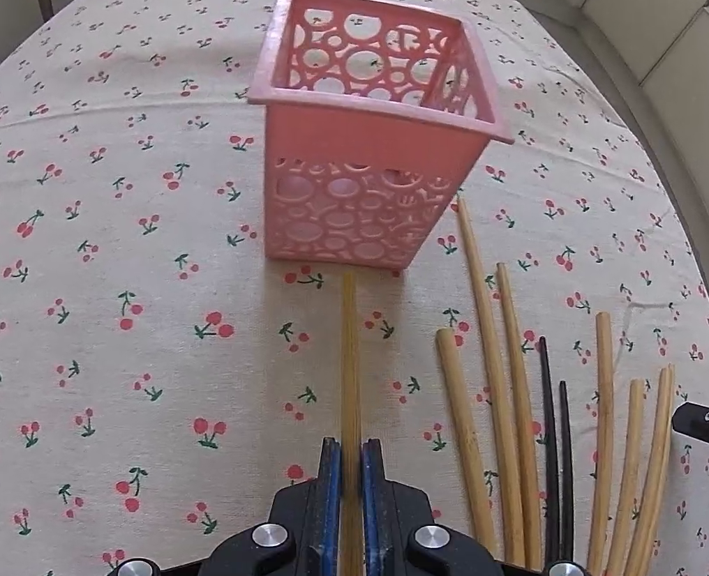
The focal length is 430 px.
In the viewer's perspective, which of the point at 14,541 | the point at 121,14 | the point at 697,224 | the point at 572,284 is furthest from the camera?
the point at 697,224

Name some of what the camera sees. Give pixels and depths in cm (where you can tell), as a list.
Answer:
- pink perforated basket (375,172): 14.1 cm
- long yellowish chopstick (349,353)
- cherry-print cloth (75,312): 16.9 cm

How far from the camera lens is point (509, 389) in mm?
191

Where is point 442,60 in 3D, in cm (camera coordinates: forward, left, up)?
(16.3, -3.7, 9.9)

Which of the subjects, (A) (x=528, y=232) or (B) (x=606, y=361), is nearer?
(B) (x=606, y=361)

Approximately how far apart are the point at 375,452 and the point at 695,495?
236 mm

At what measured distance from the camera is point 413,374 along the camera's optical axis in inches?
7.30

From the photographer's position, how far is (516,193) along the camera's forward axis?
0.25 meters

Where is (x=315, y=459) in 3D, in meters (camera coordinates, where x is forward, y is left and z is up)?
(0.162, 0.016, -0.068)

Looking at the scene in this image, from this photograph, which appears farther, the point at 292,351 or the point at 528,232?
the point at 528,232

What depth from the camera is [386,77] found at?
17.7 cm

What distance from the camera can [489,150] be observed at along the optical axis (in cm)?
26.0

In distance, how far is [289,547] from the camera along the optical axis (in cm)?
6.7

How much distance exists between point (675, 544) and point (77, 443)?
1.055 ft

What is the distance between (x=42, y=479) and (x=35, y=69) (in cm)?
30.7

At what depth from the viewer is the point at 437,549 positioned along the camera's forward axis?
67mm

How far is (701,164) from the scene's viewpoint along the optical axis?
0.64 meters

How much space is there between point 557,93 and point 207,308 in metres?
0.32
